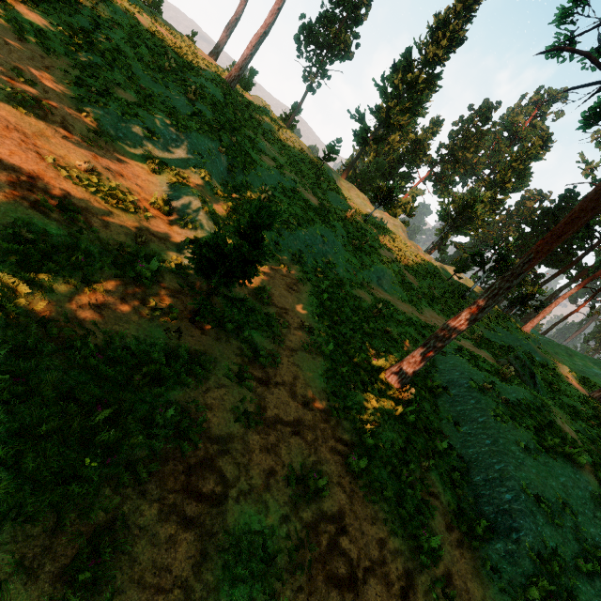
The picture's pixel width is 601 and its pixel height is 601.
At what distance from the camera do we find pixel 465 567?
7.31 m

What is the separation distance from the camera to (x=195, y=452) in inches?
213

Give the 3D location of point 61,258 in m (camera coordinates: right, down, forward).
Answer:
(-4.92, -0.86, 6.19)

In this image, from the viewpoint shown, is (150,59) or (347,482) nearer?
(347,482)

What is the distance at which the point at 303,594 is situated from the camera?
4906mm

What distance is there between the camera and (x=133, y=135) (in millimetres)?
11859

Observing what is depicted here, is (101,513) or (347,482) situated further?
(347,482)

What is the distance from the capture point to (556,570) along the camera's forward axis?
770 centimetres

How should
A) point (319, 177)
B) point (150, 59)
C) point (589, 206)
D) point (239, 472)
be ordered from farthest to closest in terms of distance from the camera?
1. point (319, 177)
2. point (150, 59)
3. point (589, 206)
4. point (239, 472)

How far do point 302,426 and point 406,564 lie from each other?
3.55 meters

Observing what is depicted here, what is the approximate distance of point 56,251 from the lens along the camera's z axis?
6.24 metres

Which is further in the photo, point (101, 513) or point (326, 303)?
point (326, 303)

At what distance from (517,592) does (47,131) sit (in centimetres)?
1727

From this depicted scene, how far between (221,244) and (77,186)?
4.94m

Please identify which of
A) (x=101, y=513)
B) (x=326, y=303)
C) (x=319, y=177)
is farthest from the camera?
(x=319, y=177)

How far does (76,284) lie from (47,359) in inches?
73.9

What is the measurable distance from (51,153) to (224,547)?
405 inches

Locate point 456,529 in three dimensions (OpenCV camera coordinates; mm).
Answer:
(4199, 6141, 8070)

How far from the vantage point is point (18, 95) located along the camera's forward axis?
8602 millimetres

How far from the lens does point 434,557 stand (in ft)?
22.8

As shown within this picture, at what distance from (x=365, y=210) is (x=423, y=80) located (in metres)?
16.5

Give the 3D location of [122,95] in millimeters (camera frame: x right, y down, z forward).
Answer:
(-8027, -9255, 13555)

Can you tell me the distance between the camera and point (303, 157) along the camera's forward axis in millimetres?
29828
